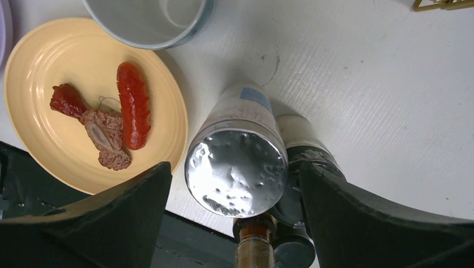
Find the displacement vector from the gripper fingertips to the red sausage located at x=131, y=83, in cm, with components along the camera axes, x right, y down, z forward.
(-10.5, -7.1, 9.1)

